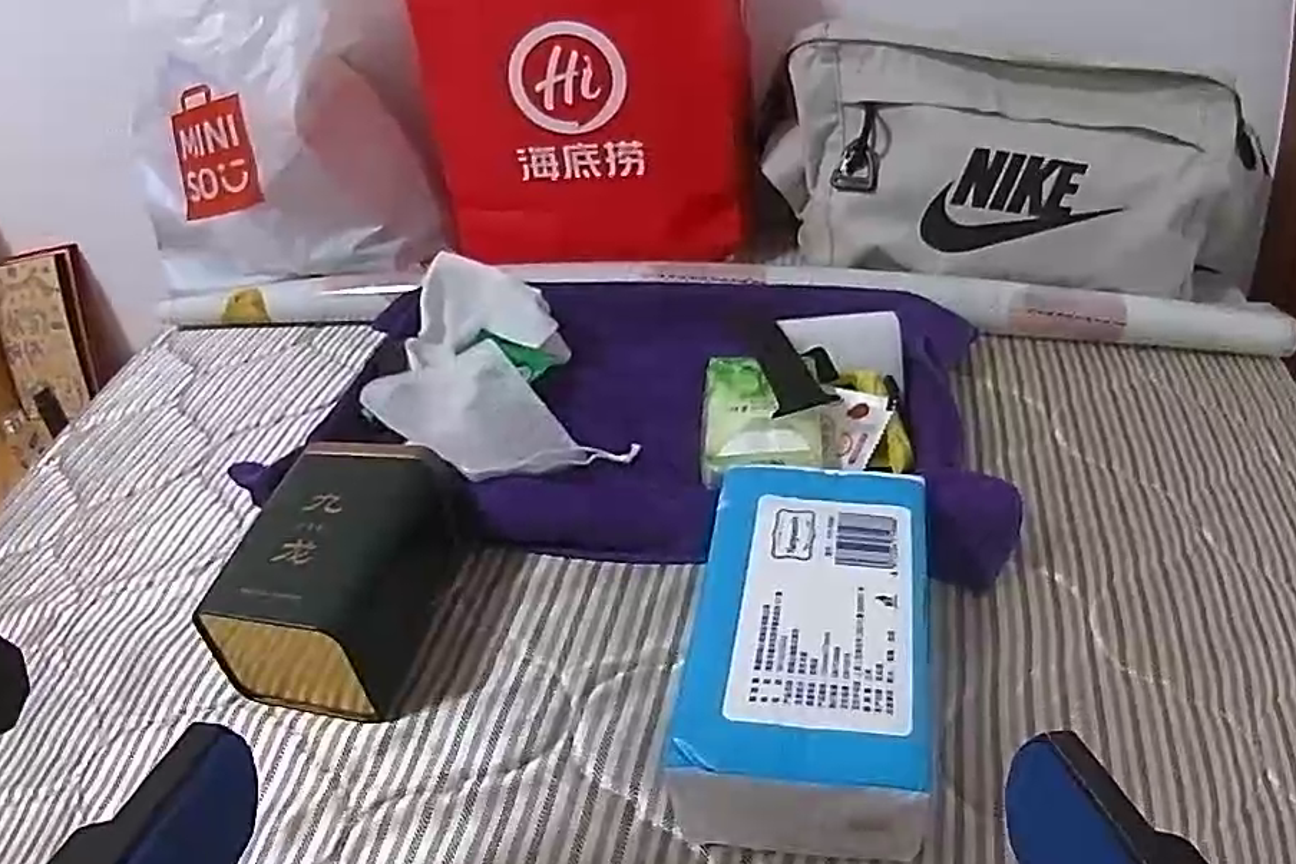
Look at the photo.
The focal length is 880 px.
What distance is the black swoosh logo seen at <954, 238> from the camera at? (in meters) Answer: 0.547 m.
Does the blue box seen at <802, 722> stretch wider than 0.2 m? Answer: No.
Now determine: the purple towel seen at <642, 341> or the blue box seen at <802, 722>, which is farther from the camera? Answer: The purple towel.
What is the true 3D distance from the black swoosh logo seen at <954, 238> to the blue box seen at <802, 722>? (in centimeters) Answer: 39.4 cm.
